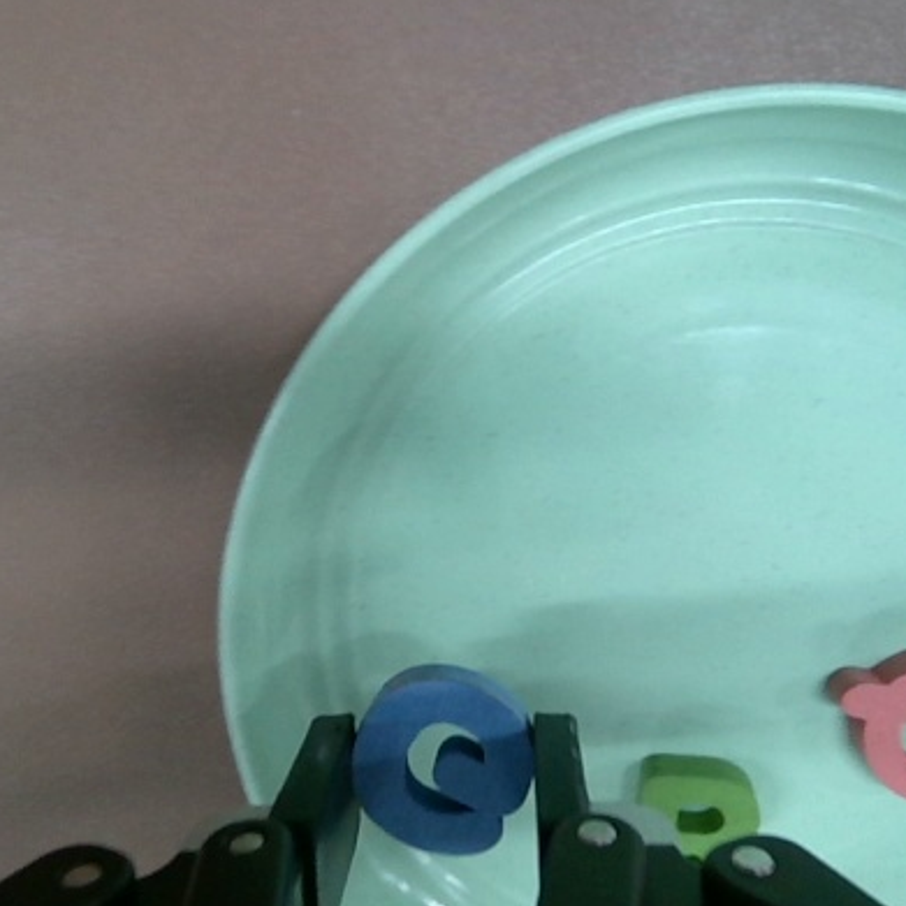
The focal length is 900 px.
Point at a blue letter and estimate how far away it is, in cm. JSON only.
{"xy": [443, 758], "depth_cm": 14.7}
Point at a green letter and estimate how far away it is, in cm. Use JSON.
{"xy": [700, 798], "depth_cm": 18.3}
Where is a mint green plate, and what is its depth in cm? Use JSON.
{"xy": [726, 341], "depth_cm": 17.1}
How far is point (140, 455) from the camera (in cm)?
18.4
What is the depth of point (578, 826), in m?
0.118
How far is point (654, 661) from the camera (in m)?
0.184
